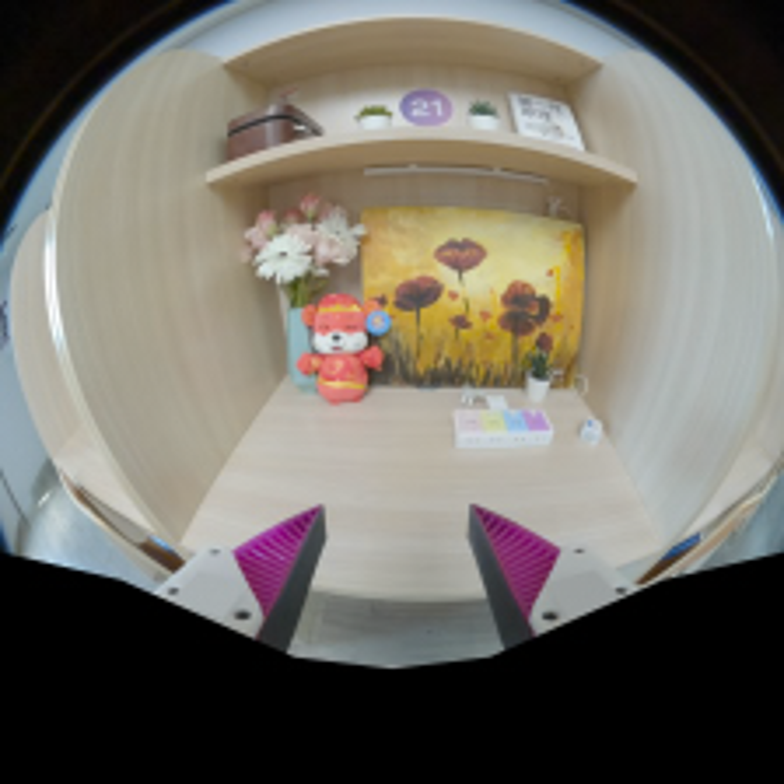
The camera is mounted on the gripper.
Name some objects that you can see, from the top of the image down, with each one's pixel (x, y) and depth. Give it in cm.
- pink and white flowers: [295, 250], 52.1 cm
- poppy flower painting: [470, 292], 60.7 cm
- blue vase: [299, 337], 63.4 cm
- red plush toy: [341, 358], 62.0 cm
- small potted plant: [537, 379], 62.0 cm
- white pill organizer box: [474, 428], 51.3 cm
- small white cube: [593, 428], 50.4 cm

